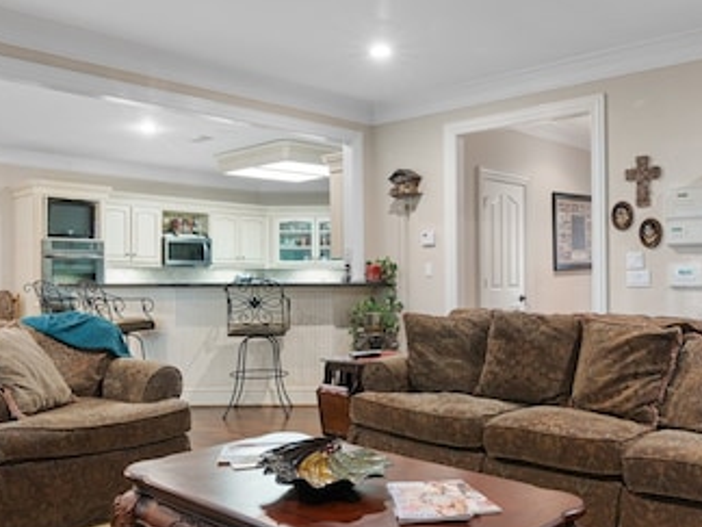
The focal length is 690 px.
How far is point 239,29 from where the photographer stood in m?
4.36

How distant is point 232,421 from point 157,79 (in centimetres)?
256

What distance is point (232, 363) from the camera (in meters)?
6.00

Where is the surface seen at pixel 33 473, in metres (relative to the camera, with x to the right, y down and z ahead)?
(-1.32, 0.88, 2.90)

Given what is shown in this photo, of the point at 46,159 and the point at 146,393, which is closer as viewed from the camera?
the point at 146,393

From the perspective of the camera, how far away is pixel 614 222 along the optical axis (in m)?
4.81

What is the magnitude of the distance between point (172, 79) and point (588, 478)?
150 inches

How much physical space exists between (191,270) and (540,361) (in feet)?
24.0

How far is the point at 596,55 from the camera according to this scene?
4.83 meters

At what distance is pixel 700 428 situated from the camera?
9.07 ft

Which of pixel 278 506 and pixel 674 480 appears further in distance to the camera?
pixel 674 480

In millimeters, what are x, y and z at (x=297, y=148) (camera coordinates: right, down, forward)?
(-567, -1240, 7530)

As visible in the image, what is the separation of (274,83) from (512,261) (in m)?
2.71

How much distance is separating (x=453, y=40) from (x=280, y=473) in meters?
3.46

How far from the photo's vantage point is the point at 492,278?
20.4 feet

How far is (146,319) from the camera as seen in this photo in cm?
578

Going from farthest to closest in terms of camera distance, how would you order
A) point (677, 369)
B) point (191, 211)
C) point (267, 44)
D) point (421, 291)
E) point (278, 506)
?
point (191, 211), point (421, 291), point (267, 44), point (677, 369), point (278, 506)

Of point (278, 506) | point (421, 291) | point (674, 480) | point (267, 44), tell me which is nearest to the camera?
point (278, 506)

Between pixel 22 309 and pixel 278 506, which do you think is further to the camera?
pixel 22 309

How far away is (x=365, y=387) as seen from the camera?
12.5 ft

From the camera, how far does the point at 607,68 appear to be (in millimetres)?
4851

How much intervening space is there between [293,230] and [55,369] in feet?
23.2

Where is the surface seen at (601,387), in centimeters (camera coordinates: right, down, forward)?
(112, 55, 307)
